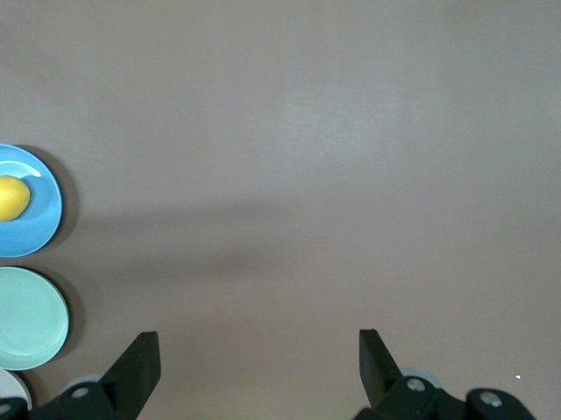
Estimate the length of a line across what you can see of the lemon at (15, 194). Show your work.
Real size ~ 6.8 cm
Edge pixels: (15, 177), (15, 218)
Size in the image = 218 - 177 = 41 px
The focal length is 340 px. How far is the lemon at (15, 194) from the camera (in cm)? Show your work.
Depth = focal length * real size / size in the image = 340 * 6.8 / 41 = 56.4 cm
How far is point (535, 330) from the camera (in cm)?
64.0
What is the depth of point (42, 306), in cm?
62.2
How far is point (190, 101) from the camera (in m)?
0.58
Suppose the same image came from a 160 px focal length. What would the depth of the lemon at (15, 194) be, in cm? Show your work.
Depth = focal length * real size / size in the image = 160 * 6.8 / 41 = 26.5 cm
